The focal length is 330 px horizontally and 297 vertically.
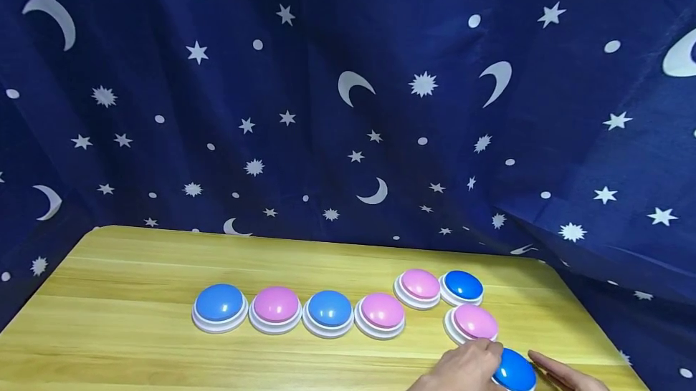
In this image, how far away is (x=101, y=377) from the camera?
0.40 meters

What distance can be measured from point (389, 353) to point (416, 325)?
8.0 centimetres

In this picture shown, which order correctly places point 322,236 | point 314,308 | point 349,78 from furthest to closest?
point 322,236, point 314,308, point 349,78

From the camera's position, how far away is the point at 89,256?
553 mm

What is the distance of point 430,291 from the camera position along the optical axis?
2.033 ft

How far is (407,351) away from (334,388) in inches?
5.50

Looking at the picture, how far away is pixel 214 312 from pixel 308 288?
167mm

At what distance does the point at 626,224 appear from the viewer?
518 millimetres

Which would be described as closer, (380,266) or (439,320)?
(439,320)

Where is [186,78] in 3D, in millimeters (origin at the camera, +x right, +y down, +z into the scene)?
(-227, -181, 461)

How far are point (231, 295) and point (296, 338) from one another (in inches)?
5.11

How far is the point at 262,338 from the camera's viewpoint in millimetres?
498

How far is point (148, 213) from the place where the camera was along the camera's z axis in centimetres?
62.5

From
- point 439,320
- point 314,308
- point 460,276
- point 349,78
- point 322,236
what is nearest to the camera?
point 349,78

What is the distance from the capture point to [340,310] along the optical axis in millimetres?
541

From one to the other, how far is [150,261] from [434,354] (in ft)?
1.73

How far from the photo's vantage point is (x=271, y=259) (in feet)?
2.06

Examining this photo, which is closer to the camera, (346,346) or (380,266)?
(346,346)

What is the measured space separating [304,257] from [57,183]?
0.45 meters

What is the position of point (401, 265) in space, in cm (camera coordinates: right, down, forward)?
(11.2, 16.4, 69.3)

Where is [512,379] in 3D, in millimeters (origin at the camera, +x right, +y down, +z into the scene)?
(243, 303, 489)

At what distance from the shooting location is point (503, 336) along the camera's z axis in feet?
1.93

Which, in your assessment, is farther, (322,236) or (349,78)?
(322,236)
